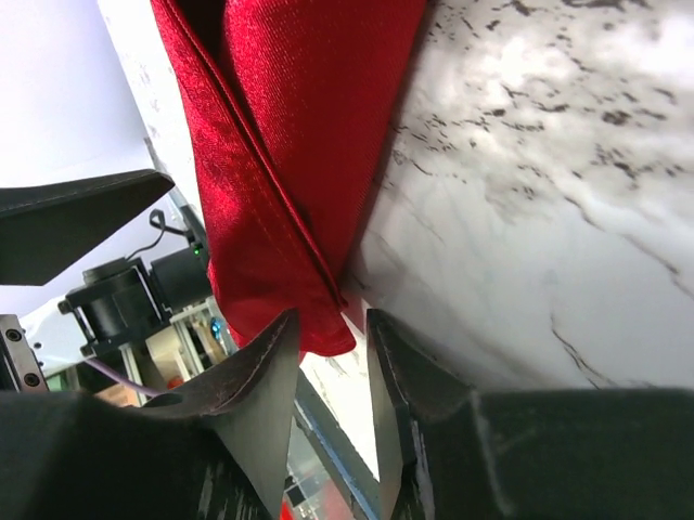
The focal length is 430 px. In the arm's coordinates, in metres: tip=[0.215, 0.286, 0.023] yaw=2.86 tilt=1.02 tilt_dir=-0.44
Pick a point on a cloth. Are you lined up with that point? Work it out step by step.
Cloth: pixel (290, 81)
Going straight down, the gripper lands at: (365, 303)
Offset right in the image: about 0.006 m (measured parallel to the ground, though from here the point appears left of the landing spot)
Offset up in the image: about 0.084 m
Image right, in the arm's axes = (cos(yaw), sin(yaw)) = (cos(2.86), sin(2.86)) = (-0.961, 0.278)
Image up, in the arm's axes = (-sin(yaw), cos(yaw)) = (-0.278, -0.961)
Move = offset right * image right + offset up * image up = 0.006 * (-0.961, 0.278) + 0.084 * (-0.278, -0.961) = (-0.029, -0.079) m
Goal = tip + move = (0.215, 0.286) + (-0.029, -0.079) = (0.186, 0.207) m
Length of the move = sqrt((-0.029)^2 + (-0.079)^2) = 0.084 m
Lined up (within 0.02 m)? 0.084 >= 0.02, so no
